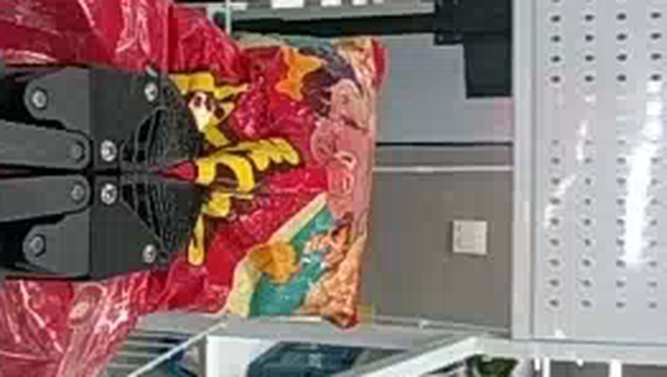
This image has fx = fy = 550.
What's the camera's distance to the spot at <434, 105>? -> 2.1 metres
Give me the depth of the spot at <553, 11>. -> 0.4 metres
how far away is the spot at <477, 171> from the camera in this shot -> 2.1 metres
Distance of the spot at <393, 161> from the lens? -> 2.2 metres
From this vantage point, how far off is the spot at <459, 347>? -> 0.4 metres
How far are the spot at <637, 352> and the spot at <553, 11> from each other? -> 0.3 metres
